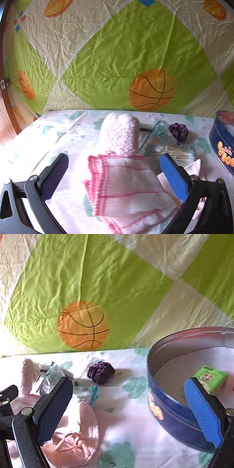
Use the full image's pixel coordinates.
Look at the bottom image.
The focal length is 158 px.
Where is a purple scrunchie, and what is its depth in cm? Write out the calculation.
Location: (100, 371)
Edges: (91, 380), (107, 362)
Apparent span = √((107 - 91)² + (380 - 362)²) = 24 px
Real span ≈ 4.9 cm
Distance from the camera = focal length × real span / apparent span = 158 × 4.9 / 24 = 32.3 cm
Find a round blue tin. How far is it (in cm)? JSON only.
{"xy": [177, 412], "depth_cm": 14.2}
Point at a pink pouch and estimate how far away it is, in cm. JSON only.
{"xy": [77, 438], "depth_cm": 16.7}
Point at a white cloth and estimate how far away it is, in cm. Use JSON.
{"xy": [147, 418], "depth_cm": 20.6}
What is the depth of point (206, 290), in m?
0.36
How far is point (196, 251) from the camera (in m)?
0.30
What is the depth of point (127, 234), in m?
0.30
